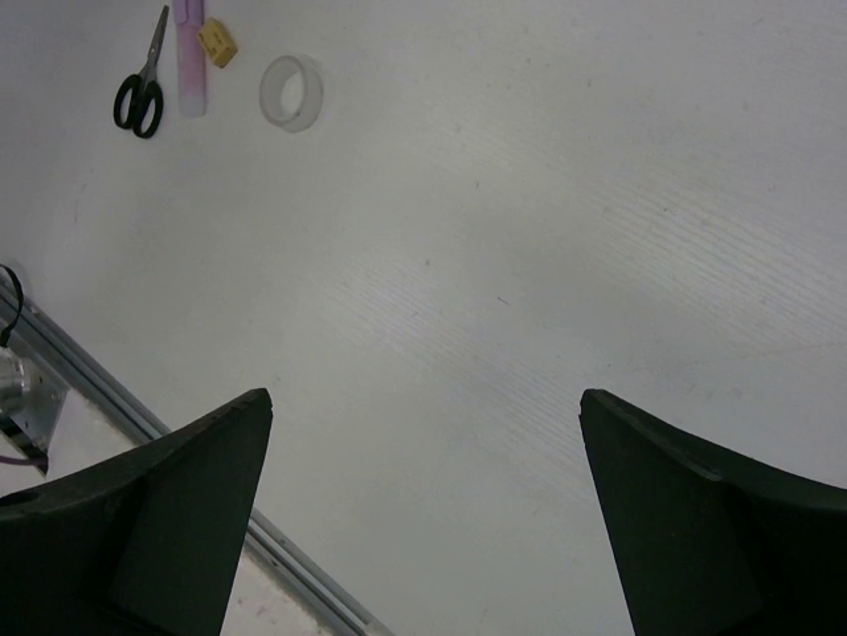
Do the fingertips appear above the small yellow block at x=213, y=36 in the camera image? no
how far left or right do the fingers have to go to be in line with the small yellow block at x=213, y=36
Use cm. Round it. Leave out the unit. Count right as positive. -17
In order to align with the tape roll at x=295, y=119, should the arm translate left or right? left
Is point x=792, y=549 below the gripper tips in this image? yes
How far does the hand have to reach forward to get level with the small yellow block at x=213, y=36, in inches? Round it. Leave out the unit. 15
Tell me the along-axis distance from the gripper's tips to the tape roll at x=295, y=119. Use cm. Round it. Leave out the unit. 30
